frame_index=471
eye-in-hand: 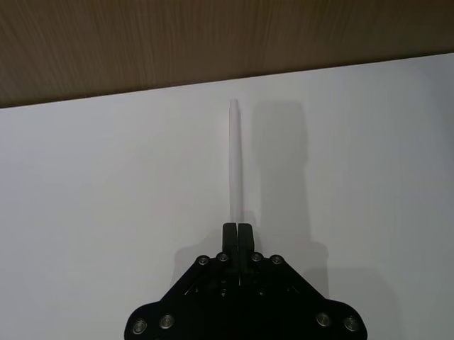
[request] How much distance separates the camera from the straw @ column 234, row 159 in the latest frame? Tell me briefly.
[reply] It's 21 cm away.
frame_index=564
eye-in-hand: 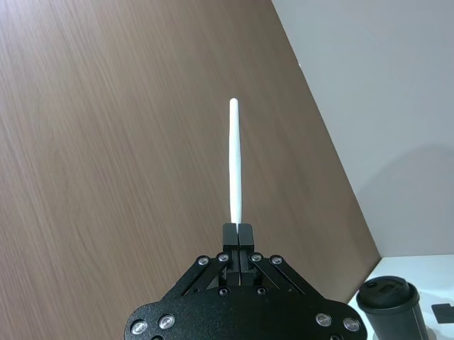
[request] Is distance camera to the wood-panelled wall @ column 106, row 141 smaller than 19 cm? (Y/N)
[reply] N.
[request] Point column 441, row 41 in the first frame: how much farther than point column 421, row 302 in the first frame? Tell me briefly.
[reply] It's 20 cm farther away.
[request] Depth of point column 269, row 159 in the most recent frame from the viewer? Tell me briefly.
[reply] Around 59 cm.
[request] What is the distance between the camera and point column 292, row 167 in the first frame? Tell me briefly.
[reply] Estimated at 21 cm.
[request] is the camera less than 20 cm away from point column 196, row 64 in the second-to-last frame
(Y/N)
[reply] N.
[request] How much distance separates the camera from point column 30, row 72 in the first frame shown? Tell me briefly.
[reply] About 24 cm from the camera.
